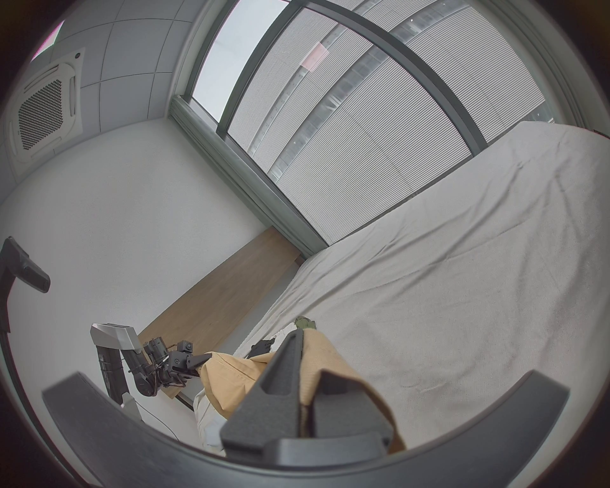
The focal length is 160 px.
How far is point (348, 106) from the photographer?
890 mm

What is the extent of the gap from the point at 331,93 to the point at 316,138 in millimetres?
348

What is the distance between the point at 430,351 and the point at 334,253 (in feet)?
3.061

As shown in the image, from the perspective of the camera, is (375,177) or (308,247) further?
(308,247)

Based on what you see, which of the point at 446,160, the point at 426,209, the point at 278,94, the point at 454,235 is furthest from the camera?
the point at 278,94

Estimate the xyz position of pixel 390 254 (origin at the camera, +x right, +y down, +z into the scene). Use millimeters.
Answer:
(332, 36, 592)

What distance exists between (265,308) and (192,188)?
4.097 feet

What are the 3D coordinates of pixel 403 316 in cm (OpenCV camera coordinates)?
(23.4, 16.9, 33.2)

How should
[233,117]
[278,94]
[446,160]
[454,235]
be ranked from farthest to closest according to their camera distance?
1. [233,117]
2. [278,94]
3. [446,160]
4. [454,235]

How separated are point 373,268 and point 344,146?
3.002 ft

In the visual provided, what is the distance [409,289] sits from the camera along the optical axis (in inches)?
15.13

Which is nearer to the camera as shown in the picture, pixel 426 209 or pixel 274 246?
pixel 426 209

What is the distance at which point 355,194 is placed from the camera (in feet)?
3.933

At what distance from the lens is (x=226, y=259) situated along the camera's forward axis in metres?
1.229

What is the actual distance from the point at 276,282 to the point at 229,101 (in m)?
1.743

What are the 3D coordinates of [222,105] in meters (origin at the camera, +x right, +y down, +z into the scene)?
(-0.859, -1.467, 1.292)

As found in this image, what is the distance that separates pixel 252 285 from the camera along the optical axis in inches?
46.68

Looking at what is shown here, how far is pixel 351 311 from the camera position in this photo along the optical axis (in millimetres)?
500

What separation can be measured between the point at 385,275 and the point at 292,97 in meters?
1.376

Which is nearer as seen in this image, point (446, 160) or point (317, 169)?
point (446, 160)

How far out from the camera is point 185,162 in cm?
134.0

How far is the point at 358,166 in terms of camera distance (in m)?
1.085

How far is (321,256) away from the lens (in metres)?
1.279
